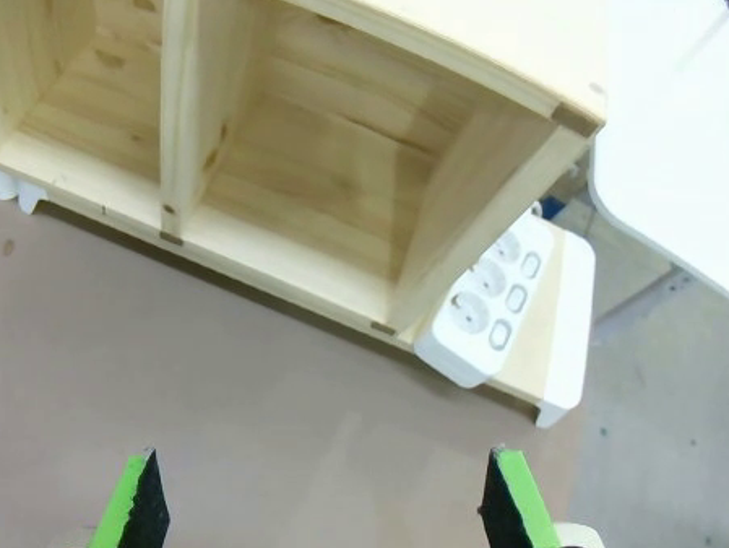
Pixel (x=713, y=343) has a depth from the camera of 79.0 in.
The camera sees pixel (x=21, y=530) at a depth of 14.9 in.
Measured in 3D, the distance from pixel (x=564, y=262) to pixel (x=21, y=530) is 22.3 in.
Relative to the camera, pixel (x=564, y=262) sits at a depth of 23.5 in.
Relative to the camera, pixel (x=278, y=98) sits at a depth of 21.5 in.
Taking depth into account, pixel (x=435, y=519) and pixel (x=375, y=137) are 14.0 in apart.
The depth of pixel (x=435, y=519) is 19.1 in.
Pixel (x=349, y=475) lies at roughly 19.0 in from the camera.
